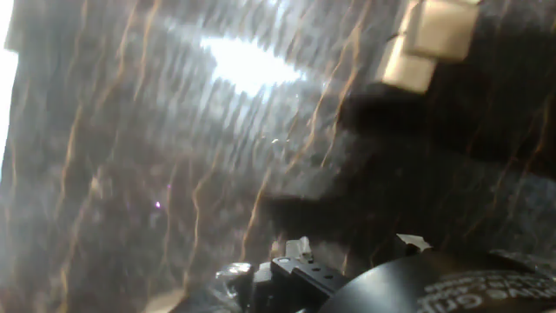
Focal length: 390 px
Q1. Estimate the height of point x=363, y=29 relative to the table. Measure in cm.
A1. 0.0cm

